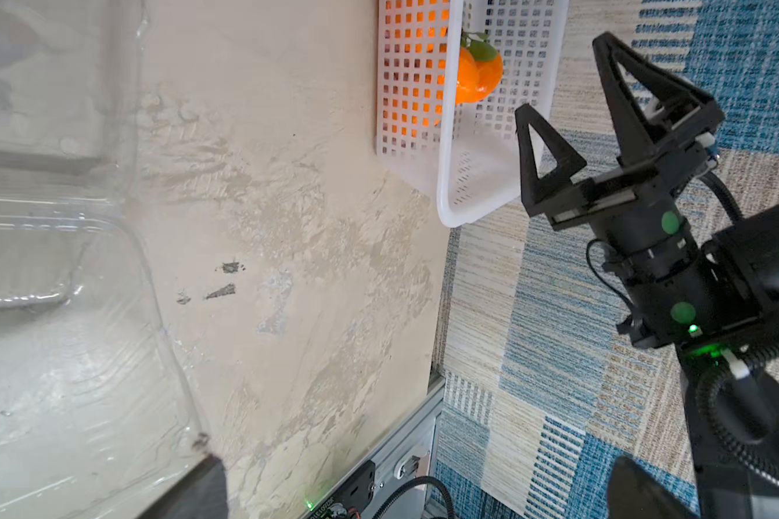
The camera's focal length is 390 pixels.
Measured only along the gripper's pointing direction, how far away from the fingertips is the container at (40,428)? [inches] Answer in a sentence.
The forward offset of the container at (40,428) from the gripper's fingertips along the tool axis is 3.6 inches.

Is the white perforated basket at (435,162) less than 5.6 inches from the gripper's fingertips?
Nope

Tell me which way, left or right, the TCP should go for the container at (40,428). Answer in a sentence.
To center on the container at (40,428), the arm must translate left.

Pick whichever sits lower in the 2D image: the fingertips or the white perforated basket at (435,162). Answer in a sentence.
The fingertips are lower in the 2D image.

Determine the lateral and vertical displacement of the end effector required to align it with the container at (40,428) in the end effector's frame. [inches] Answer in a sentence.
It's 8.4 inches left and 3.7 inches down in the gripper's frame.

